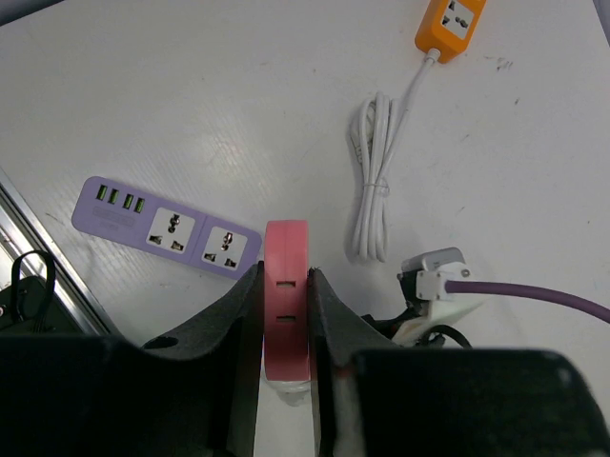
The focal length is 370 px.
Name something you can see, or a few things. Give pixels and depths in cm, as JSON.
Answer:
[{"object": "pink slotted block", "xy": [287, 239], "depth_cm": 13.9}]

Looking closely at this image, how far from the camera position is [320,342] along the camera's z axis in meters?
0.078

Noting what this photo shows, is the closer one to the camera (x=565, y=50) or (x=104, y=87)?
(x=104, y=87)

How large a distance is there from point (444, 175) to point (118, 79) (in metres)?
0.357

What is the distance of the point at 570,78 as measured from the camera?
48.2 cm

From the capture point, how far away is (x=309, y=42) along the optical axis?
386 mm

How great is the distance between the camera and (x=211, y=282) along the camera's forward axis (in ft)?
1.210

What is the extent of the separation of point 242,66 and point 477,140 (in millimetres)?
286

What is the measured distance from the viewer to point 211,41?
359mm

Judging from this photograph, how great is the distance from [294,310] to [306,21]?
37.3 centimetres

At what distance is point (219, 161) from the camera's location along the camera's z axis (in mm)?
366

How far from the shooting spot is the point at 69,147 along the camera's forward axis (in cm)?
33.0

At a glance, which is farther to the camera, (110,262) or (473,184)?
(473,184)

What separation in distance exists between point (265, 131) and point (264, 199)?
0.068 metres

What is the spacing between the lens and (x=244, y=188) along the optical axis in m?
0.374

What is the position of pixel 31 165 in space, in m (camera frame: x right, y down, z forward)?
(-0.238, -0.058, 0.323)

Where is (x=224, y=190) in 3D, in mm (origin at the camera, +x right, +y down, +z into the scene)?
(-78, -40, 369)

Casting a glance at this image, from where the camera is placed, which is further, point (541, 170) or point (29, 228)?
point (541, 170)
